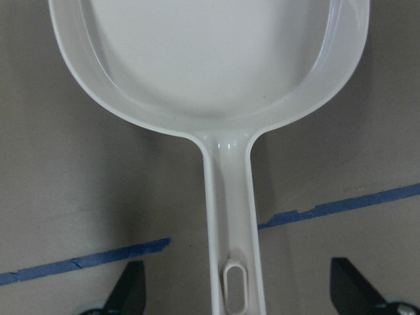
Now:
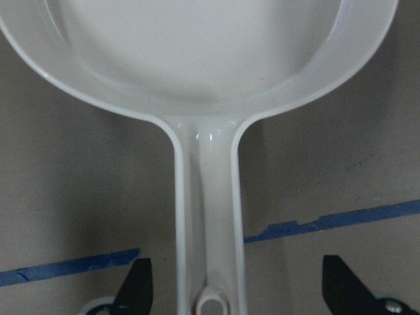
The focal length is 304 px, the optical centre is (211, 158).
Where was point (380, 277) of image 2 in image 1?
[367, 254]
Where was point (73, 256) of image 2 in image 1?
[116, 246]
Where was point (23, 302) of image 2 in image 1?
[76, 286]
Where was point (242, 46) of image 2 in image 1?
[246, 71]
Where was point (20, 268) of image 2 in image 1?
[74, 258]
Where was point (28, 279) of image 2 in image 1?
[80, 267]
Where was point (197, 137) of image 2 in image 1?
[218, 146]
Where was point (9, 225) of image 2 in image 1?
[64, 223]
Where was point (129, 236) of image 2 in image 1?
[161, 228]
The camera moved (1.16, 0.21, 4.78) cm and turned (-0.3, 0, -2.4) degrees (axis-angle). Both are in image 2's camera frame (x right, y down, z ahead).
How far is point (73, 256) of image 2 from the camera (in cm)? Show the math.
Same point in image 1: (116, 246)
Lens distortion: small
Corrected for the turn = (116, 246) rotated by (0.3, 0, 2.4) degrees = (113, 240)
Disparity in x = 113 − 73 = 40 px
Pixels from centre = 113 − 211 = -98 px
Depth = (focal length × move right − pixels from centre × move ahead) ÷ disparity = (304 × 1.16 − (-98) × 4.78) ÷ 40 = (352.64 − (-468.44)) ÷ 40 = 821.08 ÷ 40 = 20.5 cm
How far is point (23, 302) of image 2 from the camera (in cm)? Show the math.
Same point in image 1: (76, 286)
Lens distortion: small
Corrected for the turn = (76, 286) rotated by (0.3, 0, 2.4) degrees = (71, 278)
Disparity in x = 71 − 23 = 48 px
Pixels from centre = 71 − 211 = -140 px
Depth = (focal length × move right − pixels from centre × move ahead) ÷ disparity = (304 × 1.16 − (-140) × 4.78) ÷ 48 = (352.64 − (-669.2)) ÷ 48 = 1021.84 ÷ 48 = 21.3 cm
